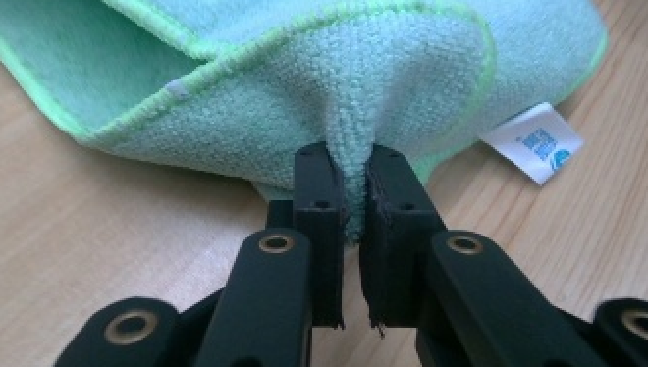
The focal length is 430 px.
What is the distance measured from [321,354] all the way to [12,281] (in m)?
0.090

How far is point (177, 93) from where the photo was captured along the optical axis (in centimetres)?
9.5

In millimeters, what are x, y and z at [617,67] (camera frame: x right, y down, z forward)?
(127, -50, 184)

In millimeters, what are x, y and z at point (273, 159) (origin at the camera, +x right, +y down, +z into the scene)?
(-12, -6, 106)

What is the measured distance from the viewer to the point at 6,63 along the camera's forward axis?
0.445 feet

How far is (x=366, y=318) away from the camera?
0.125 meters

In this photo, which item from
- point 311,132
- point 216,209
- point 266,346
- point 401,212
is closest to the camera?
point 266,346

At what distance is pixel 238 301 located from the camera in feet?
0.200

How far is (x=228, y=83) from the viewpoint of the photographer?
96mm

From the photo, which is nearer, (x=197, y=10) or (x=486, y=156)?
(x=197, y=10)

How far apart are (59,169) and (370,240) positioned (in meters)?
0.105

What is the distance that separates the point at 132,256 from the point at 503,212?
12.1 cm

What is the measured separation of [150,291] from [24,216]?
4.6 cm

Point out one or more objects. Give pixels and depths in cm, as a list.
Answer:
- white label (533,144): 15.1 cm
- cloth (374,77): 9.2 cm

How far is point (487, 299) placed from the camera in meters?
0.061

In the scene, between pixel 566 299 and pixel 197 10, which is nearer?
pixel 197 10

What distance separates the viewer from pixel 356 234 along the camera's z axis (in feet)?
0.324

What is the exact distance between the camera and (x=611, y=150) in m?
0.164
